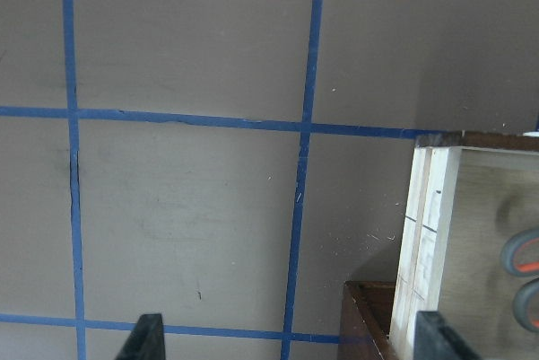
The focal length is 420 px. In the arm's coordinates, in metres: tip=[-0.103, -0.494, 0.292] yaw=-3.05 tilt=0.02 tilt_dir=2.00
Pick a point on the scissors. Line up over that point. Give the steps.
Scissors: at (519, 241)
Where the gripper would land: (274, 188)
Error right in the image ≈ 0.190 m
Error up in the image ≈ -0.026 m
Image right, in the arm's axes = (cos(yaw), sin(yaw)) = (cos(-3.05), sin(-3.05)) = (-0.996, -0.091)
Image up, in the arm's axes = (-sin(yaw), cos(yaw)) = (0.091, -0.996)
Move = error right × image right + error up × image up = 0.190 × (-0.996, -0.091) + (-0.026) × (0.091, -0.996) = (-0.192, 0.009) m
New position = tip + move = (-0.103, -0.494) + (-0.192, 0.009) = (-0.295, -0.485) m
Distance to move = √((-0.192)² + 0.009²) = 0.192 m
Lined up before the move (within 0.02 m)? 0.192 ≥ 0.02, so no
